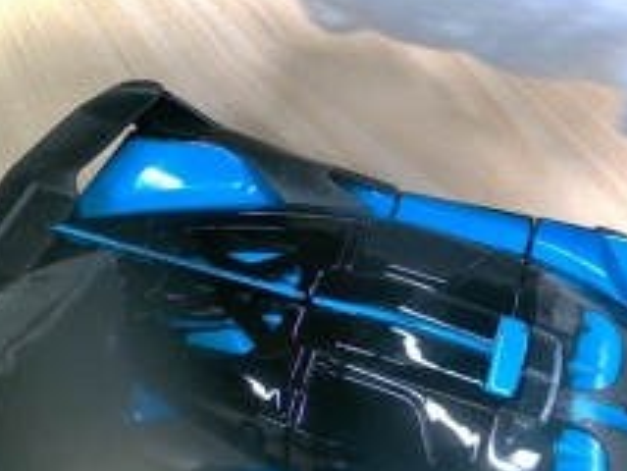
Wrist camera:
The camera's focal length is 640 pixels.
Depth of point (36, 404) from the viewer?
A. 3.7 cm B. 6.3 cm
B
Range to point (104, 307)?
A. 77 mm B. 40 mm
A
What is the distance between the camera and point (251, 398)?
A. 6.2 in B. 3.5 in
B
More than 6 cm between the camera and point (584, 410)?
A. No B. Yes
B
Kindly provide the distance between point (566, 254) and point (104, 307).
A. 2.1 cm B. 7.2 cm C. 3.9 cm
B
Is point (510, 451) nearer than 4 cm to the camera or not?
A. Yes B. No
B
